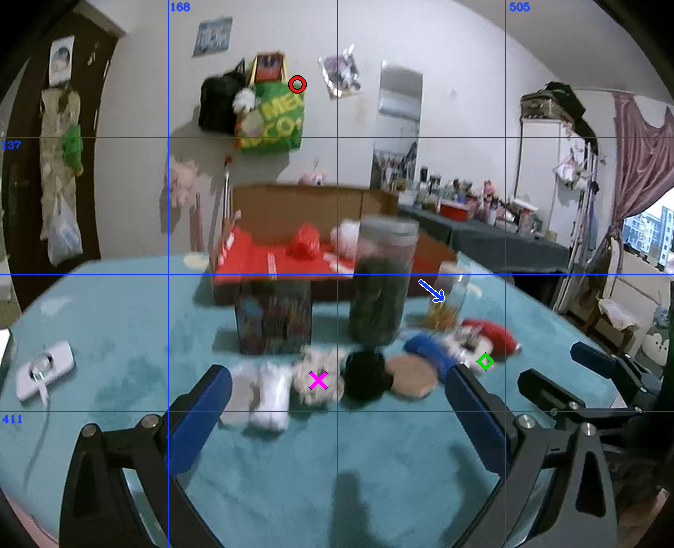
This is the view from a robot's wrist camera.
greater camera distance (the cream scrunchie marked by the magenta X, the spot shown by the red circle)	The spot shown by the red circle.
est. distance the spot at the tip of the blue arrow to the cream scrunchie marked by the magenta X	0.183 metres.
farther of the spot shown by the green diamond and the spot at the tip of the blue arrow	The spot at the tip of the blue arrow.
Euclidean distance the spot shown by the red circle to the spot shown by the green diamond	1.319 metres.
